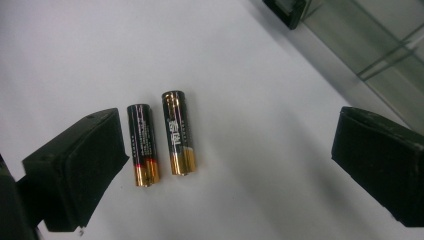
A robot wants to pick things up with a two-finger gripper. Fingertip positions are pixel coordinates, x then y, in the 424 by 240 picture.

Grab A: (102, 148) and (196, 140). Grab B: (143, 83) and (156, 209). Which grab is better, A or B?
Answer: B

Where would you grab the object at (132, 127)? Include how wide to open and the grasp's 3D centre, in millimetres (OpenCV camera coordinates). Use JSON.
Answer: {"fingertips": [[142, 196], [152, 94]], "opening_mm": 65, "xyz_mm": [-41, 16, 139]}

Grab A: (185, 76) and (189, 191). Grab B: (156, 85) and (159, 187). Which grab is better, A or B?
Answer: A

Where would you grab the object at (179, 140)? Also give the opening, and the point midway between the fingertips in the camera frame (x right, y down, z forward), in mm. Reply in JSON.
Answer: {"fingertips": [[170, 86], [191, 184]], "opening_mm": 63, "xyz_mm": [-19, 9, 135]}

